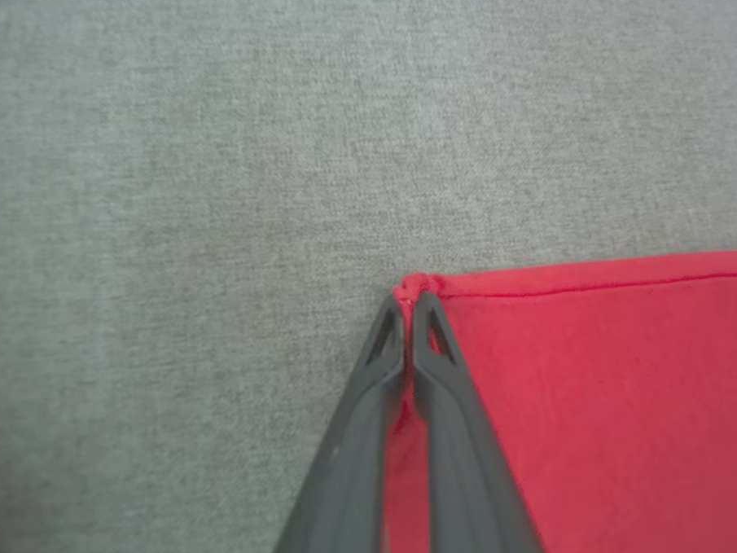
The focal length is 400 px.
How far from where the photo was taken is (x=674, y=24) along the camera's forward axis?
0.391 feet

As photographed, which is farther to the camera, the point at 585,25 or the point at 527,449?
the point at 585,25

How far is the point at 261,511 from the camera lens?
9.0 cm

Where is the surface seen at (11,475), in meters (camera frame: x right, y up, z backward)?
(-0.077, -0.043, -0.088)

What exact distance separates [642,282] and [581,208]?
0.026 m

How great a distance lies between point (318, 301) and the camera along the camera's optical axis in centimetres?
9.7

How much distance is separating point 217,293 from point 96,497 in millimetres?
50

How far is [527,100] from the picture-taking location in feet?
0.356

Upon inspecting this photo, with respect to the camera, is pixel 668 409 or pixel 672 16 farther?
pixel 672 16

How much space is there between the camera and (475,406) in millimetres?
68

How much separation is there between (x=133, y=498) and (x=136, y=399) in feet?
0.068

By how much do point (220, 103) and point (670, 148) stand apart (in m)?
0.130

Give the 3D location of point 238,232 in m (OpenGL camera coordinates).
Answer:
(-0.032, 0.011, -0.098)

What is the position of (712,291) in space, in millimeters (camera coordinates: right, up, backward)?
(97, -5, -102)

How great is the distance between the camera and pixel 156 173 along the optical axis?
100 mm

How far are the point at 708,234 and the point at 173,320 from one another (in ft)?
0.481

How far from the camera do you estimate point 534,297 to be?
0.328 ft

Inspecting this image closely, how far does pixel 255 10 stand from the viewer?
109 mm

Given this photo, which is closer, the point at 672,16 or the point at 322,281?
the point at 322,281

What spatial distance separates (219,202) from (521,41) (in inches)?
3.88

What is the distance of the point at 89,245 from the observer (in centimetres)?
9.6
